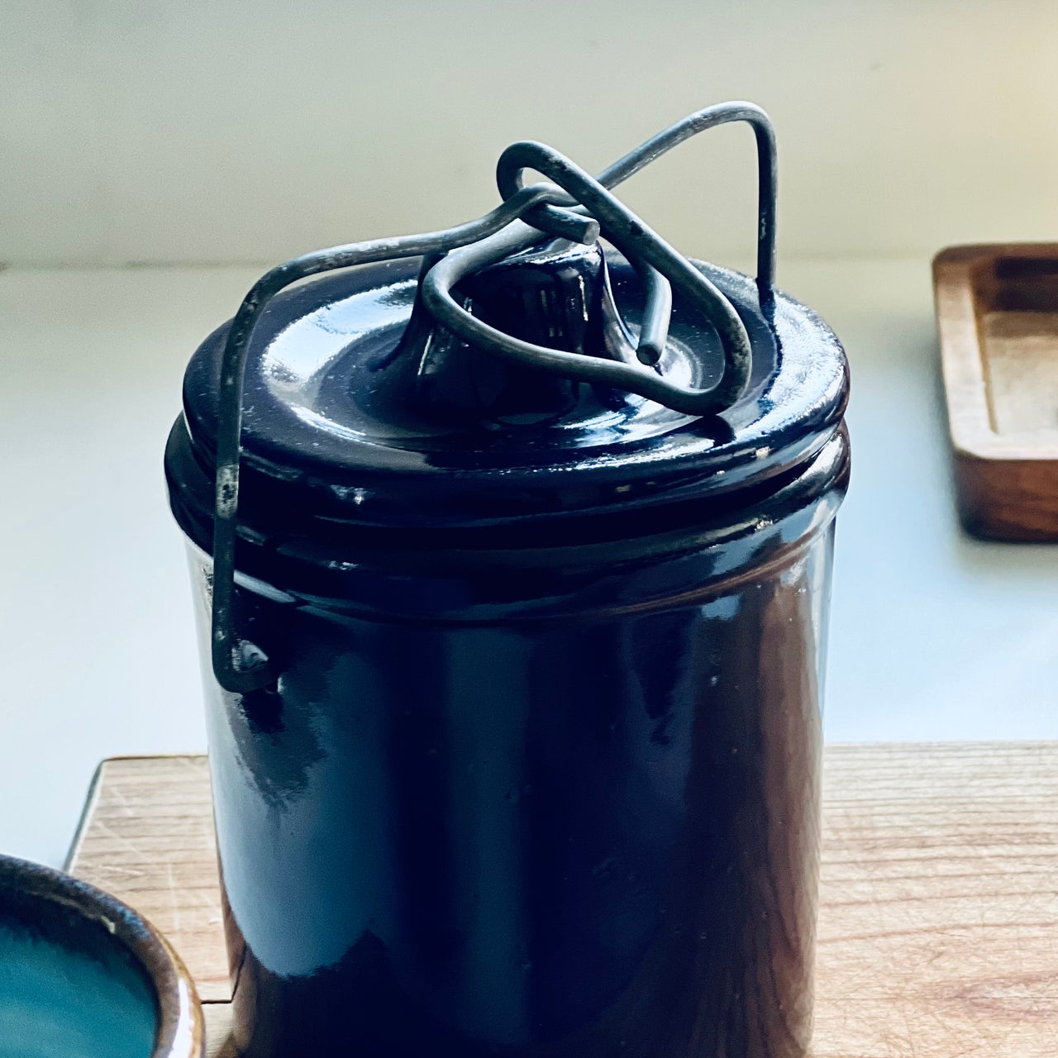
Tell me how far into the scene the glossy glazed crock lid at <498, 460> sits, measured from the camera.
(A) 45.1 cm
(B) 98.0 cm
A
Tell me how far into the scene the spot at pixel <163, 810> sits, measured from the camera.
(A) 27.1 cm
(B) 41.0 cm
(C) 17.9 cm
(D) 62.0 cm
D
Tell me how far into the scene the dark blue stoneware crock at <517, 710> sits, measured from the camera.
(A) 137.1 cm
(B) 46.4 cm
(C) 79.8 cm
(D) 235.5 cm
B
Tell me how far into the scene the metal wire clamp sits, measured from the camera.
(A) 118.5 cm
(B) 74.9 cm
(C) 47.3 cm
C
